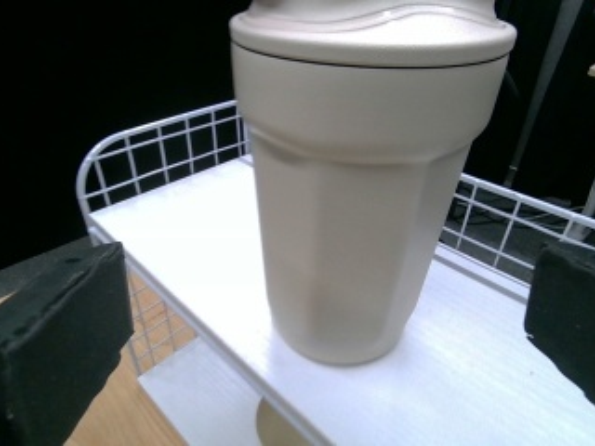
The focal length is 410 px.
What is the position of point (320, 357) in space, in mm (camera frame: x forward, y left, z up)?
(182, -10, -61)

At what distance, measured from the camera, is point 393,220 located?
0.137 meters

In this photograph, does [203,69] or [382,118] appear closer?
[382,118]

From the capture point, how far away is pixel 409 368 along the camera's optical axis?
0.186 metres

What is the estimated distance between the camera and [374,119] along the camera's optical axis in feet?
0.372

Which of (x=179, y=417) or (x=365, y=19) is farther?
(x=179, y=417)

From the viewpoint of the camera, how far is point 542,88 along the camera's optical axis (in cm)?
161.7

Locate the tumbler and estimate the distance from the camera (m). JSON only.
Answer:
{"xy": [363, 186], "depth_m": 0.128}

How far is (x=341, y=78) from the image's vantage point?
0.109 meters

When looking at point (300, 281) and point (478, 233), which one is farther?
point (478, 233)

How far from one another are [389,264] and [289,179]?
49mm

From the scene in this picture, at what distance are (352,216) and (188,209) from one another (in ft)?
0.617

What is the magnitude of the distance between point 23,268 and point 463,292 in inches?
61.16

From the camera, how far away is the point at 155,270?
24.0 centimetres

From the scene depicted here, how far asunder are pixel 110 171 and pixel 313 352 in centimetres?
132.7

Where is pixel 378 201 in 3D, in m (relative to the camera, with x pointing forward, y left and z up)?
(0.131, -0.026, 0.007)

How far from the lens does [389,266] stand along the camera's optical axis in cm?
14.9

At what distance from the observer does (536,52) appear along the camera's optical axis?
1.543 metres
